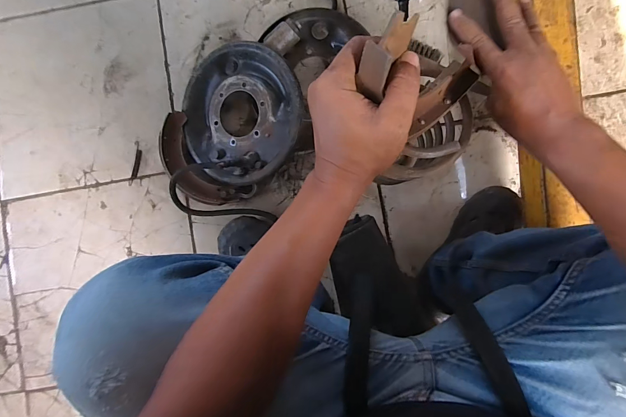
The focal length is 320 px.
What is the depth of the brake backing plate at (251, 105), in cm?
64.9
